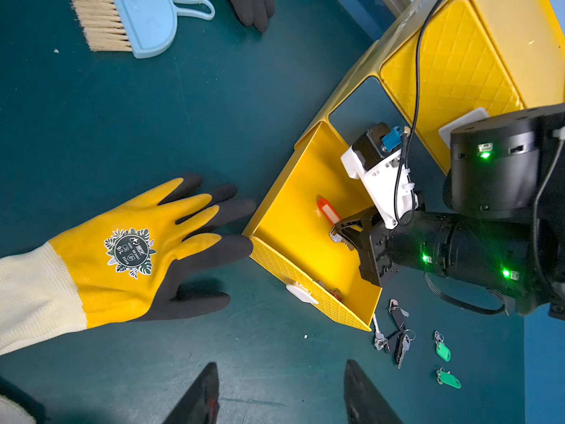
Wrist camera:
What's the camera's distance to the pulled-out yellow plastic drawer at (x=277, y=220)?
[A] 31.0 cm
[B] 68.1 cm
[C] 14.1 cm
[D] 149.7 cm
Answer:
A
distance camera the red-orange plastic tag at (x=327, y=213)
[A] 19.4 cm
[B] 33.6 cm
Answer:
B
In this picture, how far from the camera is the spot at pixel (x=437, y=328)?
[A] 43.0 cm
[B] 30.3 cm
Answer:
A
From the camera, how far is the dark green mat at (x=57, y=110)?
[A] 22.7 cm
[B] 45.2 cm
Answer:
A
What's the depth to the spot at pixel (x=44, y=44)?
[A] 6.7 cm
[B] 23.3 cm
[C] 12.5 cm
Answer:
B
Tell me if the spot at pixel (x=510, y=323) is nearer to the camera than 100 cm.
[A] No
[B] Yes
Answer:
B
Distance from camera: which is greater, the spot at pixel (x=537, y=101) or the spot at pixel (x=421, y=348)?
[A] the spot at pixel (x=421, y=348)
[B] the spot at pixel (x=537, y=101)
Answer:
A
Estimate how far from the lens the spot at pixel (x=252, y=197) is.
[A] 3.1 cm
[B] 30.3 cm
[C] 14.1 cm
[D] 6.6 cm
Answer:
B
